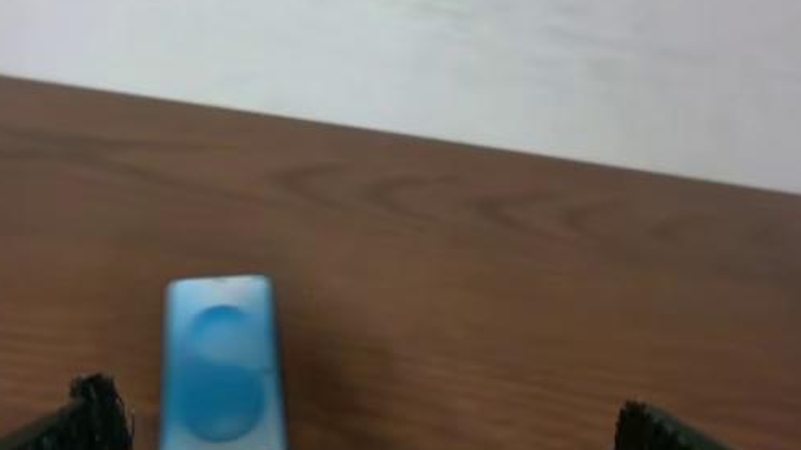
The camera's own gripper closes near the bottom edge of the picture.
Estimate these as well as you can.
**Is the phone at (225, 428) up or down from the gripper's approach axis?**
Down.

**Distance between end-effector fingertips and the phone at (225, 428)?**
262 mm.

